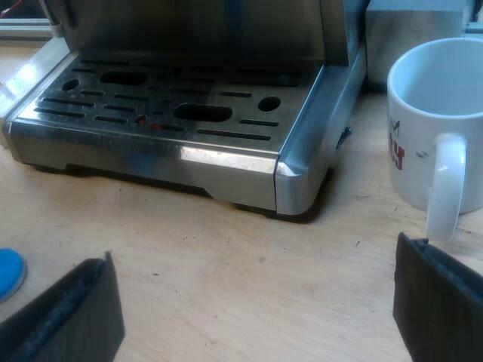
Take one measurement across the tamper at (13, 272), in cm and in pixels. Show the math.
True size: about 3.7 cm
Edges: (13, 250), (13, 293)
Size in pixels = 293 - 250 = 43 px
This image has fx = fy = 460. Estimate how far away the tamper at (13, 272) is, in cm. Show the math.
Depth = focal length * true size / size in pixels = 460 * 3.7 / 43 = 39.6 cm
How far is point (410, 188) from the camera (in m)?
0.336
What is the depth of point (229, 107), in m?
0.390
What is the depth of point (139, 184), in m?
0.444
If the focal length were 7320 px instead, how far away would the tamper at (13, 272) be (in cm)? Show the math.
Depth = focal length * true size / size in pixels = 7320 * 3.7 / 43 = 629.9 cm
